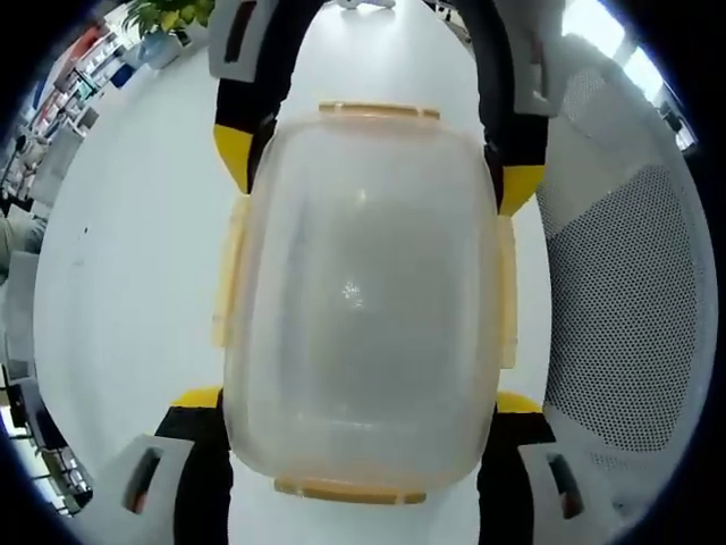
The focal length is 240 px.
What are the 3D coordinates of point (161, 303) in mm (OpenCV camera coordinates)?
(-173, 19, 157)

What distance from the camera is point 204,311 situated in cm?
15.5

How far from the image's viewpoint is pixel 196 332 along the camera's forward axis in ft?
0.499

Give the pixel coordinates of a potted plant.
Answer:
[170,15]

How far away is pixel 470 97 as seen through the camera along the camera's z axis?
191 mm

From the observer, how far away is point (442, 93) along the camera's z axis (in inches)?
7.51

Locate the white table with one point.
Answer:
[136, 261]

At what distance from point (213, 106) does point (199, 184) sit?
0.446 feet

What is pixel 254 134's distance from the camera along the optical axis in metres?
0.077

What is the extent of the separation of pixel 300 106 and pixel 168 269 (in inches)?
7.83

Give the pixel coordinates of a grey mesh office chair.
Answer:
(634, 307)

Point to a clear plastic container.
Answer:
(363, 295)

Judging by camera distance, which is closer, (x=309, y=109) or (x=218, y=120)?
(x=218, y=120)

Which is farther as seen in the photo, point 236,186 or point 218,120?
point 236,186

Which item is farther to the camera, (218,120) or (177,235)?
(177,235)

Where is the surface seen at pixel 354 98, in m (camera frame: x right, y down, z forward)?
(-0.005, -0.182, 0.189)

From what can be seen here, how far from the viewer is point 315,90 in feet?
0.633

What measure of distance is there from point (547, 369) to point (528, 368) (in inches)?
0.96

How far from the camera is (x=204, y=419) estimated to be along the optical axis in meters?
0.064

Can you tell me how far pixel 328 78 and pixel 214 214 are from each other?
7.60 inches

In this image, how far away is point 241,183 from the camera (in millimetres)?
100
